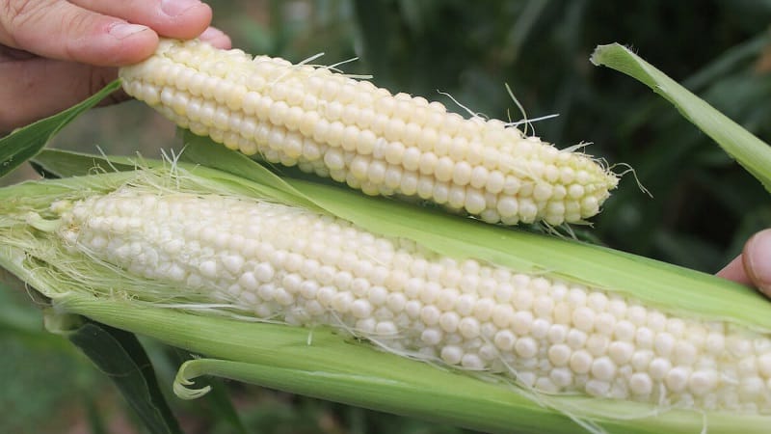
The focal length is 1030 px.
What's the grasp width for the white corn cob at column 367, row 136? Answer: 26 mm.
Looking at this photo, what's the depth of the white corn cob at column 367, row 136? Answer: 264 mm.
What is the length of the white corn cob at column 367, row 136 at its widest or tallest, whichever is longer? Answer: 130 mm.
